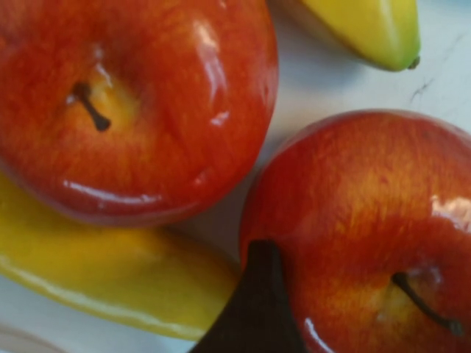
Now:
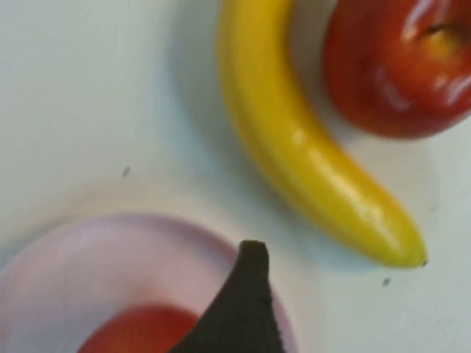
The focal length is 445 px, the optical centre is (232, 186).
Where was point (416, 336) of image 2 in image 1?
out of view
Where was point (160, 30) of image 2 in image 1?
out of view
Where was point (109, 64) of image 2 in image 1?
out of view
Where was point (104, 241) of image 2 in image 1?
out of view
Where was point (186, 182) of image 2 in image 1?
out of view
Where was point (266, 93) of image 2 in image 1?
out of view
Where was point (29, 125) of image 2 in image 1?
out of view
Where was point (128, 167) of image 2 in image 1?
out of view
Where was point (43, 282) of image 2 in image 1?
out of view
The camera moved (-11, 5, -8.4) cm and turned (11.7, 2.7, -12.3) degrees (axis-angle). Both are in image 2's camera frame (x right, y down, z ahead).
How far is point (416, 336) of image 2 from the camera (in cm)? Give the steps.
Match in image 1: out of view, so can't triangulate
Estimated depth ~ 26.7 cm
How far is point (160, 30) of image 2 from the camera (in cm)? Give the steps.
Match in image 1: out of view, so can't triangulate
Estimated depth ~ 23.8 cm
